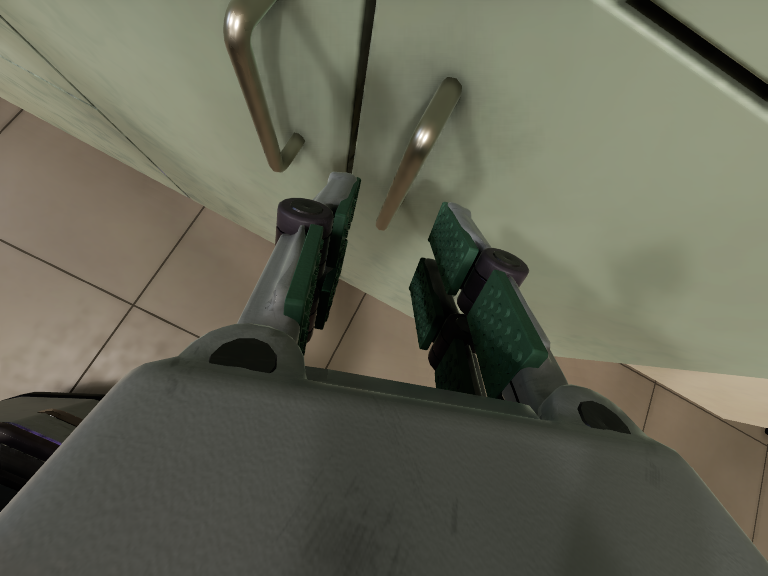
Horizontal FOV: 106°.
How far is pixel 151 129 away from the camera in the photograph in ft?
1.130

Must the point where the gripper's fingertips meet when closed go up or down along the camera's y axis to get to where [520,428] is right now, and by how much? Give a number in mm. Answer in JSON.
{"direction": "down", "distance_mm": 33}

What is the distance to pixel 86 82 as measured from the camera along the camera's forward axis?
307 mm

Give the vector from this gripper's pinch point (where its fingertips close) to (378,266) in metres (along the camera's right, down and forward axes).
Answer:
(-0.010, -0.017, 0.293)

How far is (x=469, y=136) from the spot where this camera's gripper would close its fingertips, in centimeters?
7.5

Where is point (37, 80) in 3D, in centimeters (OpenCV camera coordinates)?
(-45.1, -27.0, 37.7)

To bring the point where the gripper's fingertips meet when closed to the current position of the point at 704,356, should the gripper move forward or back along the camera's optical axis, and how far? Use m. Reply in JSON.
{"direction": "forward", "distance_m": 0.099}

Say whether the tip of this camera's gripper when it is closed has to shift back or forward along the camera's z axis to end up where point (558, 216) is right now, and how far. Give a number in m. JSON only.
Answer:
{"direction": "forward", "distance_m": 0.036}

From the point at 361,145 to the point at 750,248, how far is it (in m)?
0.201

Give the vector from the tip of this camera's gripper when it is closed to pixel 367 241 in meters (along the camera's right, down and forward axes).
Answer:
(-0.022, -0.042, 0.219)

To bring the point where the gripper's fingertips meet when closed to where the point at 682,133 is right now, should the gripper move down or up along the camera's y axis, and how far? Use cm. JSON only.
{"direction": "up", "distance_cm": 4.0}

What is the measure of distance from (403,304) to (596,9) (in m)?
0.511

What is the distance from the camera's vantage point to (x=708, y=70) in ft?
0.278

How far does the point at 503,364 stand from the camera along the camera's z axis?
0.221ft

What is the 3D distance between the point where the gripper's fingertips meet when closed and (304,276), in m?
0.073

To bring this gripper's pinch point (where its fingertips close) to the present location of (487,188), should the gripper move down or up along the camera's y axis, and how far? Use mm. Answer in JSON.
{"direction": "up", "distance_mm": 45}

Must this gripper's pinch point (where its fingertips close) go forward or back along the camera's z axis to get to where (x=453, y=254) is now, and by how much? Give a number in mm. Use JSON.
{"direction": "back", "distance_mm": 23}

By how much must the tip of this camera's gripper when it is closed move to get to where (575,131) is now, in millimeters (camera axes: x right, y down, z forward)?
(76, -49, -11)

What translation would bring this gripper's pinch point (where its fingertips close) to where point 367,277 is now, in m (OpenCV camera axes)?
(-0.031, -0.005, 0.387)
